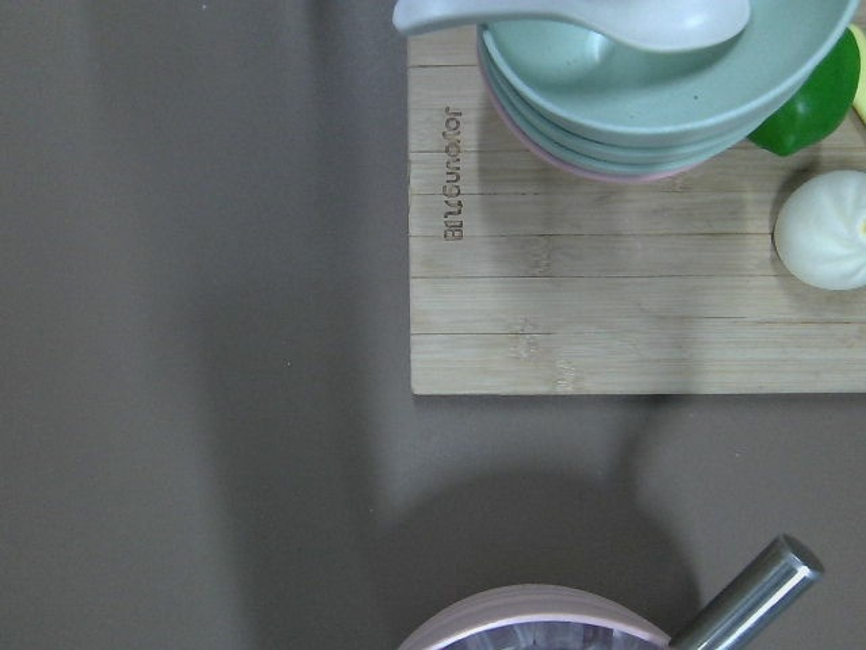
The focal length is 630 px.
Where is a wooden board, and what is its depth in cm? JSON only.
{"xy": [563, 283], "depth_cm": 33.9}
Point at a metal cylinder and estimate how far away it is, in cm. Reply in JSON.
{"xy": [786, 568], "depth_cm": 22.6}
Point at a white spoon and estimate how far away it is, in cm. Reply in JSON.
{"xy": [656, 26], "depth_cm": 26.3}
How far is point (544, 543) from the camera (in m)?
0.36
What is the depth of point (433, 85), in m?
0.33
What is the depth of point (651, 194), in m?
0.34
